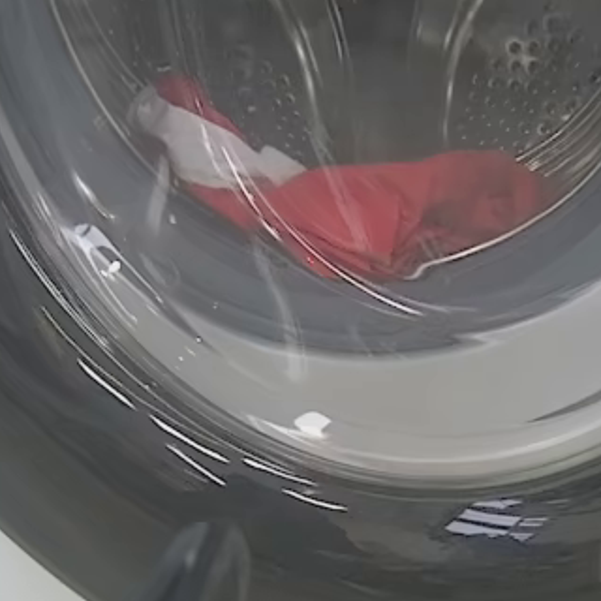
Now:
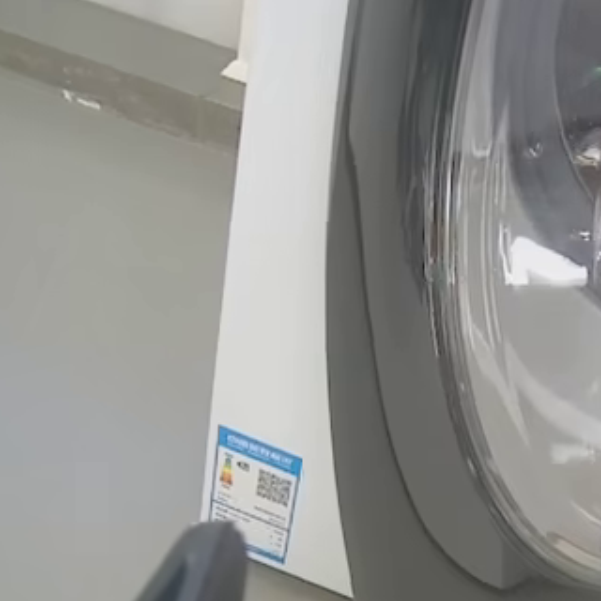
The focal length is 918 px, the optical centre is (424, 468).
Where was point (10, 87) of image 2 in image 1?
out of view
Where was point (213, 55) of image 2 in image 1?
out of view
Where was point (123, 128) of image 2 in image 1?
out of view
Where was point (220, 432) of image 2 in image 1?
out of view
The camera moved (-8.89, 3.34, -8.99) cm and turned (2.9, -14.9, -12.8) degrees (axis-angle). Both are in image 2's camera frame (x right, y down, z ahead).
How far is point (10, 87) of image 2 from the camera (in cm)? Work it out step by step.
Same point in image 1: out of view, so can't triangulate
Depth ≈ 144.4 cm
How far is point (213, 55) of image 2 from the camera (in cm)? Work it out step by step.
Same point in image 1: out of view, so can't triangulate
Depth ≈ 142.5 cm
